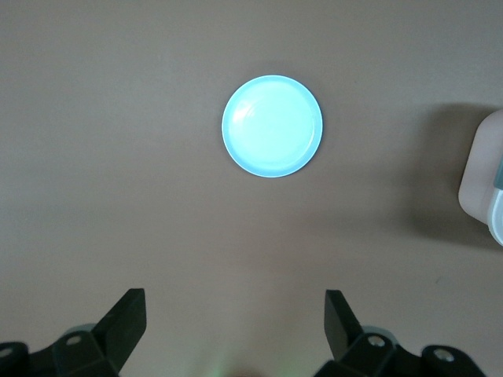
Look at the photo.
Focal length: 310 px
Question: You're trying to reach the blue plate seen at (273,126). Move left or right? Return JSON.
Answer: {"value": "right"}

